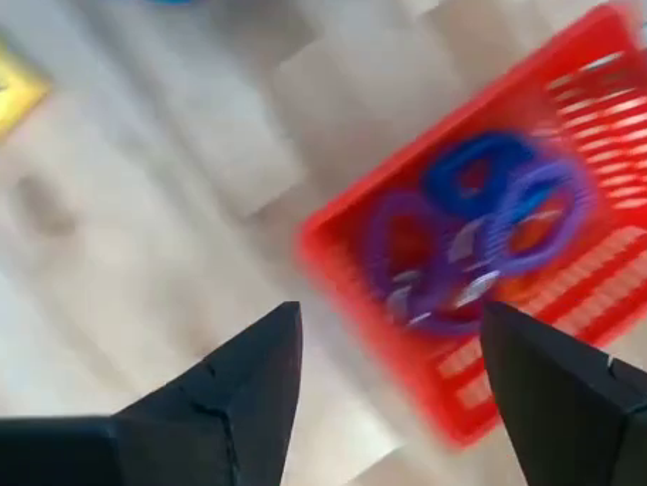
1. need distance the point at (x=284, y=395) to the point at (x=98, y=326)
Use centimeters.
around 17.5 centimeters
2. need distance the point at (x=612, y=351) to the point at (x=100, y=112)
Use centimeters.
around 28.9 centimeters
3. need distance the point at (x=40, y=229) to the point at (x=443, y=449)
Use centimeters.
around 23.0 centimeters
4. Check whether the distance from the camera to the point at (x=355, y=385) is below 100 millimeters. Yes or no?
no
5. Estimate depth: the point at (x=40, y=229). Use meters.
around 0.220 meters
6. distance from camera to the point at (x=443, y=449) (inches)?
around 9.7 inches
